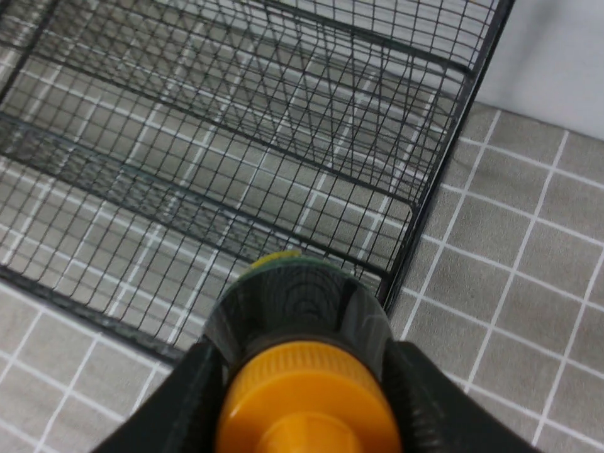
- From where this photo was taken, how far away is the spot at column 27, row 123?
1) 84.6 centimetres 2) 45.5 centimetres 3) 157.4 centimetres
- 2) 45.5 centimetres
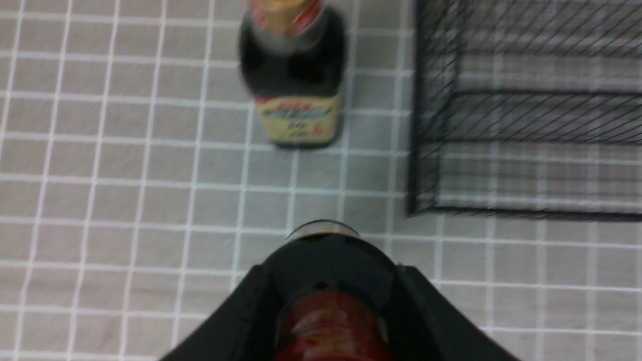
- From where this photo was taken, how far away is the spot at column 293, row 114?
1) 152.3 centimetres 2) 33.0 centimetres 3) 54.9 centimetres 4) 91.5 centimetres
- 2) 33.0 centimetres
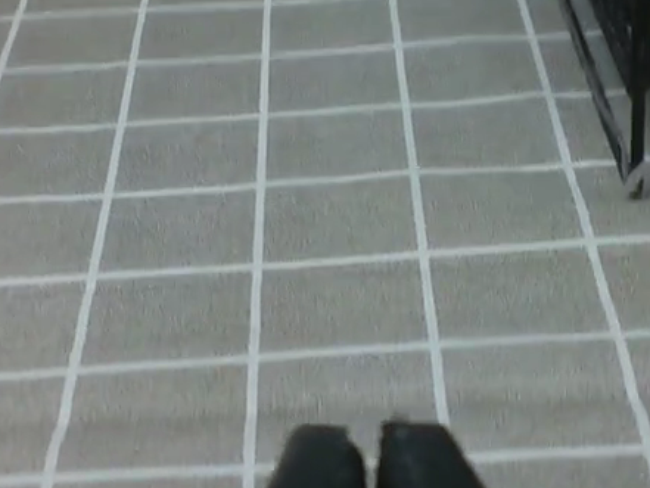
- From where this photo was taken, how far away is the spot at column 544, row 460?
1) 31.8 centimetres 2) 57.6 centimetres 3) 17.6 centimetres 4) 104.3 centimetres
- 1) 31.8 centimetres
